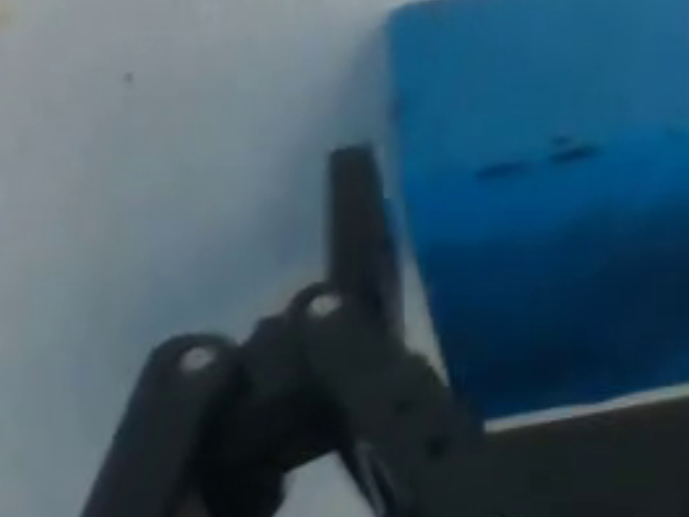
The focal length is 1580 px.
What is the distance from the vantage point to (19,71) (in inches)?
10.47

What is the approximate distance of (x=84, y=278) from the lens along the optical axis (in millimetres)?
290

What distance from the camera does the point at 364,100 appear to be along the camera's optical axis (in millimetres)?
269

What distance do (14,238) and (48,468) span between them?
0.182 ft

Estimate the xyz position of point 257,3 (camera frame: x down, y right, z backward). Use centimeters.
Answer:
(-4.1, -1.4, -25.9)

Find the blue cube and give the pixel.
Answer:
(572, 160)

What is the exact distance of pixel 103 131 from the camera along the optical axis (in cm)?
27.2

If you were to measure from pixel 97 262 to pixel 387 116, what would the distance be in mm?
60

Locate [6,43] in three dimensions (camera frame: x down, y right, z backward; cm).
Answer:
(-3.5, -5.5, -26.3)

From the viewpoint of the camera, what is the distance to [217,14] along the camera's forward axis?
0.854 feet

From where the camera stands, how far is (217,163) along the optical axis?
0.906 feet

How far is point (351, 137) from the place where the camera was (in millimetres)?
273

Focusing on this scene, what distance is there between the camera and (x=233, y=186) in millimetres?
279

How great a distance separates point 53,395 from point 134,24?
3.19 inches
